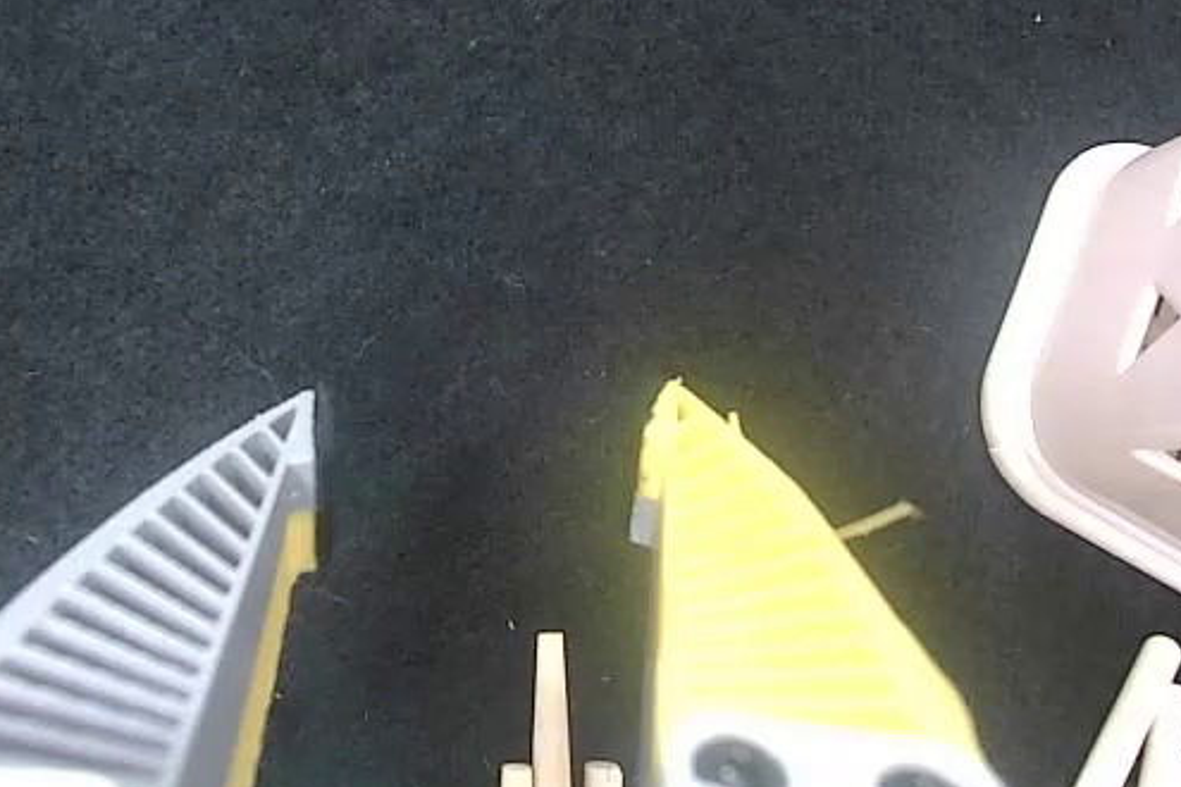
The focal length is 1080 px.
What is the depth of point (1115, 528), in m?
0.178
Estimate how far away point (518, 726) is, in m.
0.162
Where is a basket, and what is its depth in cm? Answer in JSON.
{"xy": [1136, 406], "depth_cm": 16.1}
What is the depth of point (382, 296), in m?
0.174
